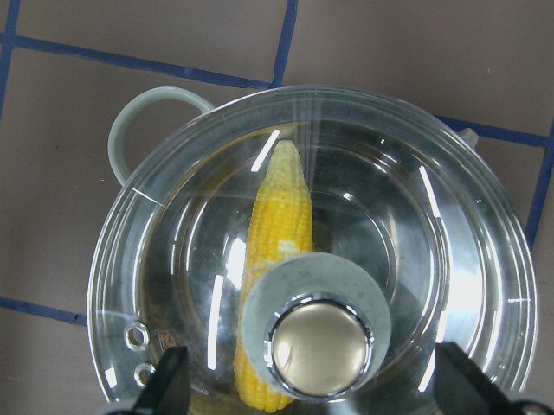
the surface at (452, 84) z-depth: 0.34m.
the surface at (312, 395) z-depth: 0.16m.
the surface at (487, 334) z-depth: 0.24m.
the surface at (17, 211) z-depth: 0.37m.
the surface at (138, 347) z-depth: 0.24m.
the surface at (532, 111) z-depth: 0.34m.
